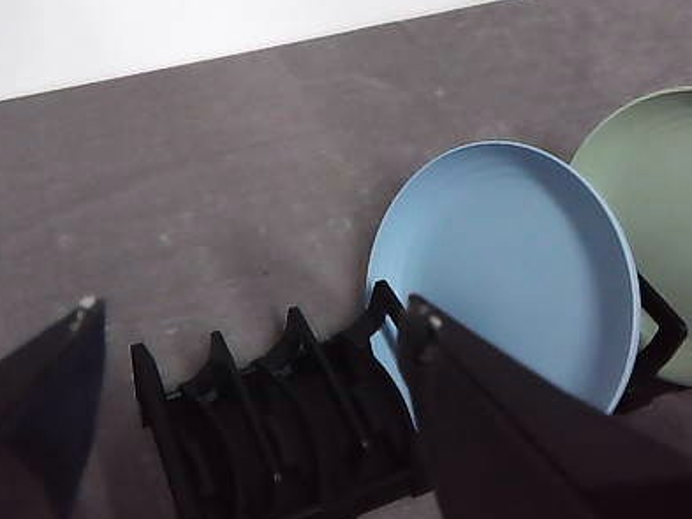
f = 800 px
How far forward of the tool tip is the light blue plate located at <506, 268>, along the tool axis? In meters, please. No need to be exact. approximately 0.35 m
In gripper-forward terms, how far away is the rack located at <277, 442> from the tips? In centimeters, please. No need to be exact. approximately 30 cm
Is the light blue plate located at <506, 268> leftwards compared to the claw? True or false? false
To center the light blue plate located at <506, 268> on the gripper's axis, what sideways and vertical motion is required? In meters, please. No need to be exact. 0.16 m right, 0.17 m down
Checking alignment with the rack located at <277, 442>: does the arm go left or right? right
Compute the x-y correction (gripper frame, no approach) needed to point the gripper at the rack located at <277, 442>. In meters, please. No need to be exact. 0.01 m right, 0.28 m down
